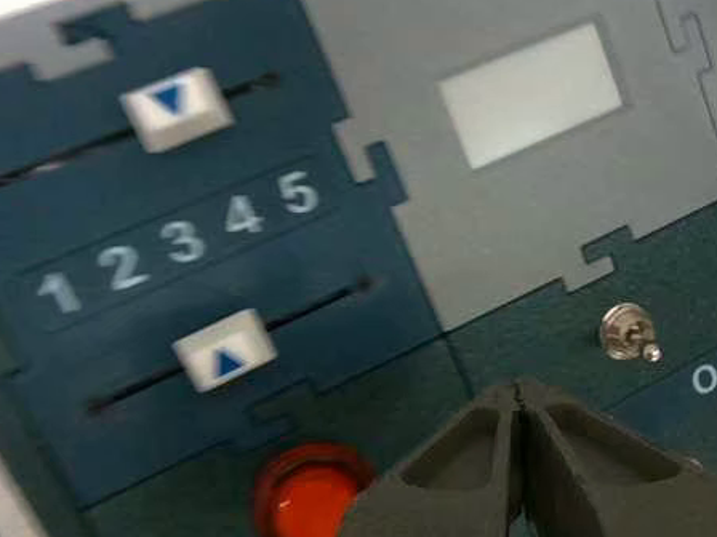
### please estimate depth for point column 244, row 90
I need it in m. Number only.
0.177

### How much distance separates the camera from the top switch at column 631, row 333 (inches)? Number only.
7.6

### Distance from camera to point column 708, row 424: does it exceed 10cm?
yes

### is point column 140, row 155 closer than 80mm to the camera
no

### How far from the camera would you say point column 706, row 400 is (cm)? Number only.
20.0

